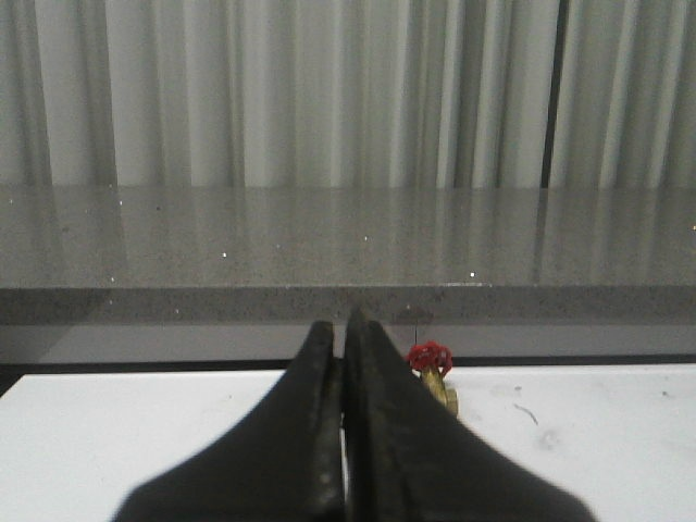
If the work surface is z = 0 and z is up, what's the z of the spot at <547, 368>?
Its height is 0.0 cm.
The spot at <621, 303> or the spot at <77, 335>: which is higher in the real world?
The spot at <621, 303> is higher.
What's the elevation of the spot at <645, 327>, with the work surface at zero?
It's 4.2 cm up.
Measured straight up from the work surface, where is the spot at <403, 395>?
It's 23.7 cm up.
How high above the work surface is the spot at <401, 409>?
It's 23.8 cm up.
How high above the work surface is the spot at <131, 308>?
Its height is 7.0 cm.
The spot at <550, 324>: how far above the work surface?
Its height is 4.8 cm.
